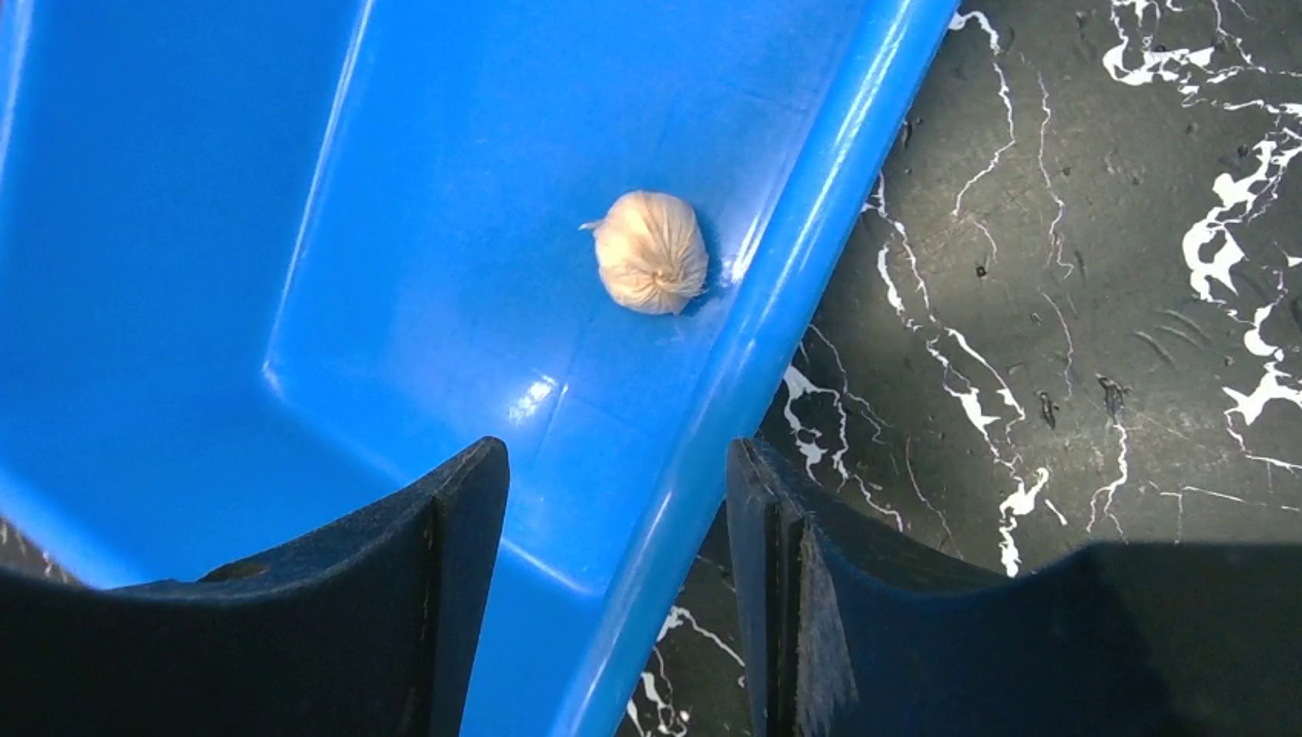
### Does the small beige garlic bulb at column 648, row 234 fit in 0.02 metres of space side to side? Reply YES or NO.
NO

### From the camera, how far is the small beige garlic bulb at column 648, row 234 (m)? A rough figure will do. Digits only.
0.25

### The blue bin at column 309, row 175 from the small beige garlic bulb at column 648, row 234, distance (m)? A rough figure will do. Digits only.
0.21

